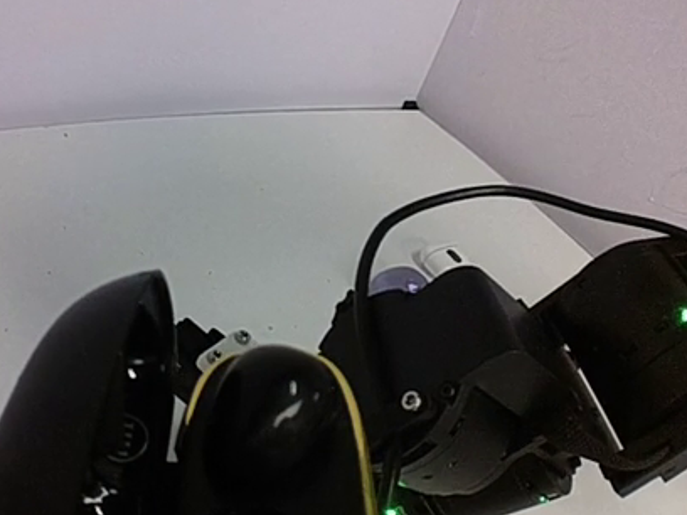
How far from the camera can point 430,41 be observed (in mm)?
935

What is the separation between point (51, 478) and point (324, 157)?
67.5 cm

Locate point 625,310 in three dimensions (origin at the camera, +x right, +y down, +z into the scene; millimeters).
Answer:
(105, 20, 196)

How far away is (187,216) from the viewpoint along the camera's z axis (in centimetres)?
52.8

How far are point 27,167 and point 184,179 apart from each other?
0.533 feet

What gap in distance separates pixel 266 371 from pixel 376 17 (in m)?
0.830

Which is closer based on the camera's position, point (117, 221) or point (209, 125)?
point (117, 221)

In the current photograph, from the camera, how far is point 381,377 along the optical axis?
0.539 ft

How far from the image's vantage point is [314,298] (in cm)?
50.4

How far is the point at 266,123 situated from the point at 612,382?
2.028 ft

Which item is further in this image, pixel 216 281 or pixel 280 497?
pixel 216 281

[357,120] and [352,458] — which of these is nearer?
[352,458]

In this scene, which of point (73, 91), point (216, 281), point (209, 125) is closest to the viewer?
point (216, 281)

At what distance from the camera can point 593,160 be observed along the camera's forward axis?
81.6cm

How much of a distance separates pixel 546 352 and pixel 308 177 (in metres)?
0.516

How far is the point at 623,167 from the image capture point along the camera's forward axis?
785 millimetres

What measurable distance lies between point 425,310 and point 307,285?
1.149 ft

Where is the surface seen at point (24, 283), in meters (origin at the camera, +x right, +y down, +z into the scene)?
(-0.243, 0.021, 0.390)

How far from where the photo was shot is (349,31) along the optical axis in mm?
800

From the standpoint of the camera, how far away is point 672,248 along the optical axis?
0.681 feet

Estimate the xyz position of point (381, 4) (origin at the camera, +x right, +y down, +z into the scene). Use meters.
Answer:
(0.063, -0.376, 0.799)

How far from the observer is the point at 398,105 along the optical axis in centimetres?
100.4

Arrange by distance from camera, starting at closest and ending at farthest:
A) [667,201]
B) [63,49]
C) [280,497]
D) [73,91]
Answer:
[280,497]
[63,49]
[73,91]
[667,201]
